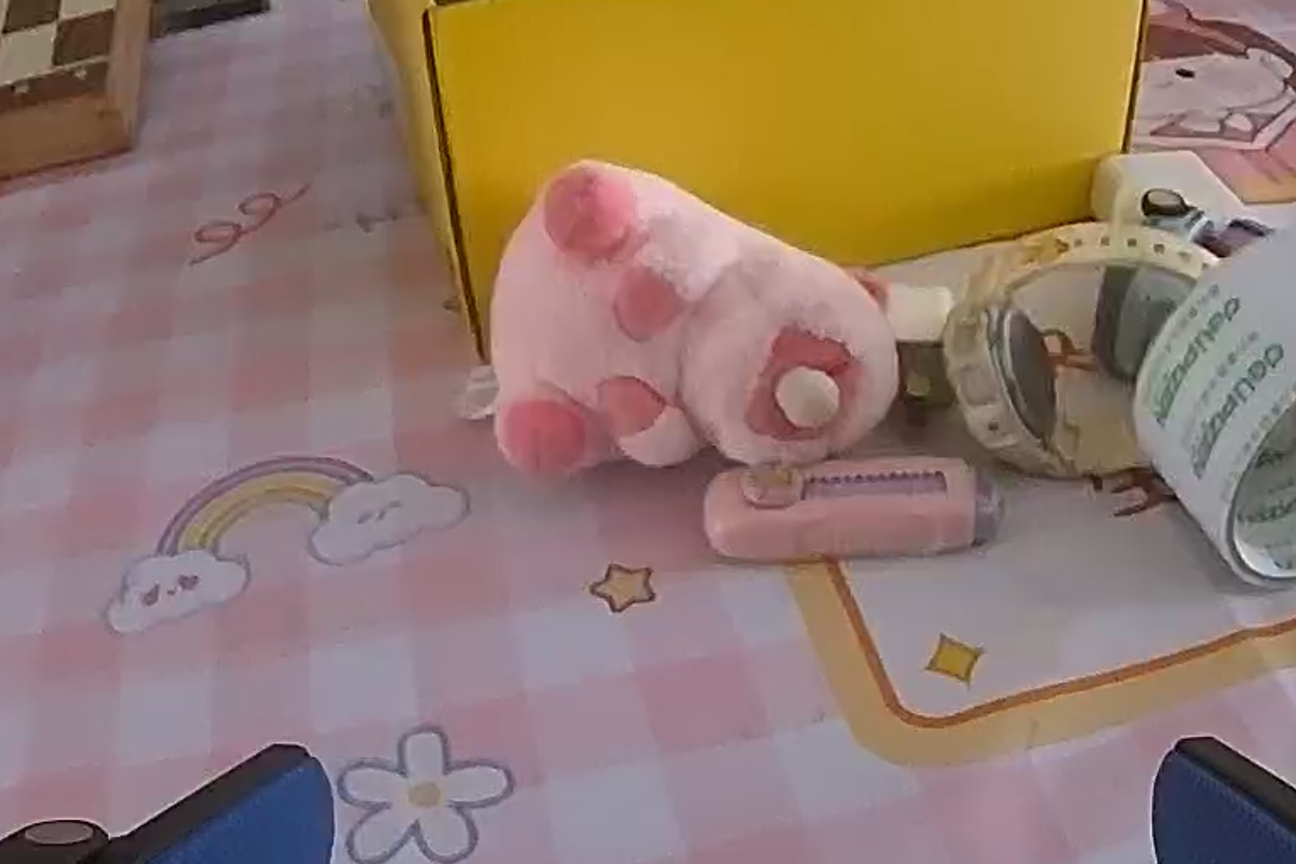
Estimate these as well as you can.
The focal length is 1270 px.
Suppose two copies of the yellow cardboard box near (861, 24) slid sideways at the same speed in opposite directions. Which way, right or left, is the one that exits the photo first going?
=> Right
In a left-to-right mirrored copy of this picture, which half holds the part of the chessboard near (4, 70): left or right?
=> Right
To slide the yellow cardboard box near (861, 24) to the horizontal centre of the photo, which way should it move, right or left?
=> Left
